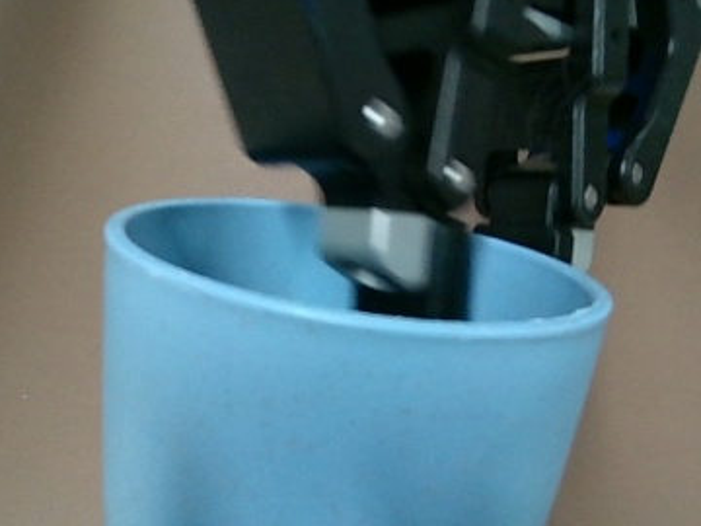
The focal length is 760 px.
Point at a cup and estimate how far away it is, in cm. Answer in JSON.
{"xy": [330, 476], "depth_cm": 9.7}
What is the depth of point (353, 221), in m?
0.135
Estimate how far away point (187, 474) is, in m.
0.102
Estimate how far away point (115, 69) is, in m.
0.573
